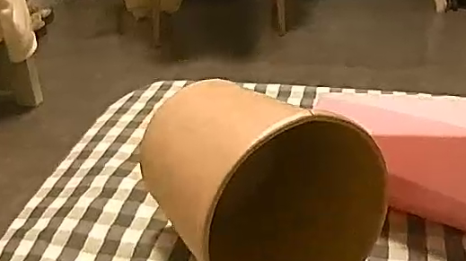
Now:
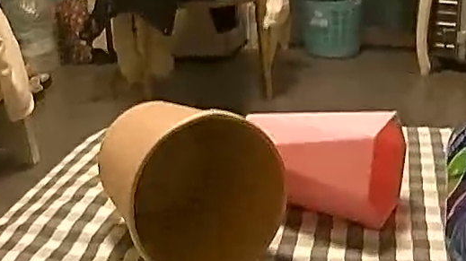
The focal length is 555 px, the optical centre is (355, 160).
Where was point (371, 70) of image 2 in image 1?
[385, 5]
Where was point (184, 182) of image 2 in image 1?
[248, 179]
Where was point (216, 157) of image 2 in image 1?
[292, 152]
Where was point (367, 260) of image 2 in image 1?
out of view
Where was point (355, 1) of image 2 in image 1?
out of view
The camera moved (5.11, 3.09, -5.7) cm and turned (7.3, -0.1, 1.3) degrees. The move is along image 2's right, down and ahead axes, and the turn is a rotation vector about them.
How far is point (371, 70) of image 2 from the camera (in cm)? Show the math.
In image 1: (385, 5)
Lens distortion: too large to triangulate
Estimated depth ≈ 242.2 cm
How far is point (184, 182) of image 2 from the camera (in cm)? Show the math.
In image 1: (248, 179)
Lens distortion: too large to triangulate
Estimated depth ≈ 32.2 cm
